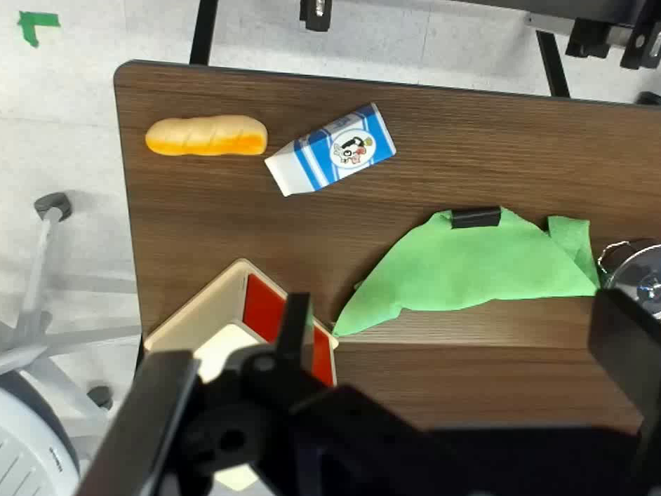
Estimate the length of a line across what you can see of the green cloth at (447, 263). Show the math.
Physical size ≈ 24.2 cm
Edges: (366, 277), (589, 241)
Size in the image = √((589 - 366)² + (277 - 241)²) = 226 px
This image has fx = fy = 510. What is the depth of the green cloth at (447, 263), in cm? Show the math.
Depth = focal length · physical size / size in the image = 510 · 24.2 / 226 = 54.6 cm
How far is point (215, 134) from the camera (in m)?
0.464
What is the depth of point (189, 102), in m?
0.457
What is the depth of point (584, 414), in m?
0.707
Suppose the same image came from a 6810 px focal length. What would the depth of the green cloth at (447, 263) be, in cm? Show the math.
Depth = focal length · physical size / size in the image = 6810 · 24.2 / 226 = 729.2 cm
